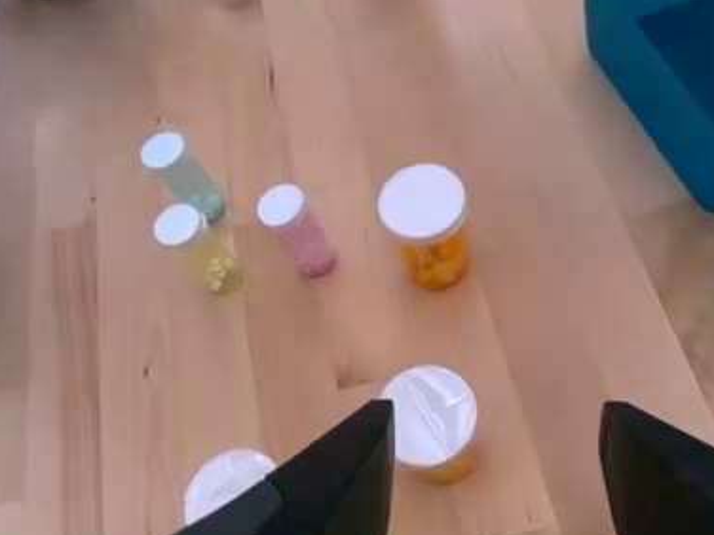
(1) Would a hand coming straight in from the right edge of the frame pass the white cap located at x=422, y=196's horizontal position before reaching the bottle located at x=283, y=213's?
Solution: Yes
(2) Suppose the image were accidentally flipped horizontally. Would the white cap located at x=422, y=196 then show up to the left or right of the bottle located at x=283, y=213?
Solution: Left
